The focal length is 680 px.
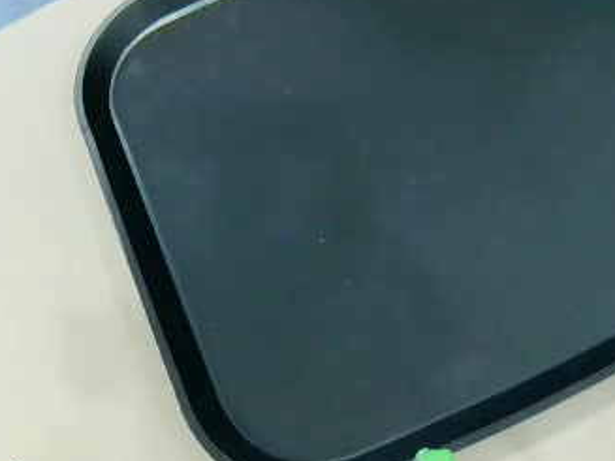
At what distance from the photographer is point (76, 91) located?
0.321 metres

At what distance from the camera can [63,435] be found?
0.287 metres

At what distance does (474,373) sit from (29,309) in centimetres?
20.8

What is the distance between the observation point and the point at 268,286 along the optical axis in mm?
296

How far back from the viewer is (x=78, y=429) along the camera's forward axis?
28.8 cm

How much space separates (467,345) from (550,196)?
7.8cm

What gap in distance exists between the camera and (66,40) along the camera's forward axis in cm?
35.2

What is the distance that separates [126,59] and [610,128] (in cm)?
24.3

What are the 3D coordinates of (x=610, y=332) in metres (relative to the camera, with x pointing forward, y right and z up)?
(0.276, 0.133, -0.042)

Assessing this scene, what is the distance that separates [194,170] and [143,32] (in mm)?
87

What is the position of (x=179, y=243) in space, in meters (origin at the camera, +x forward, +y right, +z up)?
(0.305, -0.058, -0.006)

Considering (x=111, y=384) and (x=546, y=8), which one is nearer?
(x=111, y=384)

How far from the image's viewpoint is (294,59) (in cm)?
32.8

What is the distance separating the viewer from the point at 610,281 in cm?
28.3

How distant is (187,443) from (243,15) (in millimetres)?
212

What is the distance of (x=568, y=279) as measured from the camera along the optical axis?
285mm

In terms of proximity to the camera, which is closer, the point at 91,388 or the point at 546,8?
the point at 91,388

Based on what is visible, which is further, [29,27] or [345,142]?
[29,27]

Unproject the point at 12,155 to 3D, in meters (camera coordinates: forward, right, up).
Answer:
(0.333, -0.153, 0.042)

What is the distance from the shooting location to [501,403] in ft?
0.879

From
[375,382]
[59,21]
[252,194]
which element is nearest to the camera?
[375,382]

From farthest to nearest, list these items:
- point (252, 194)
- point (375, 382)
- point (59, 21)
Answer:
1. point (59, 21)
2. point (252, 194)
3. point (375, 382)

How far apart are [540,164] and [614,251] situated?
0.051 meters
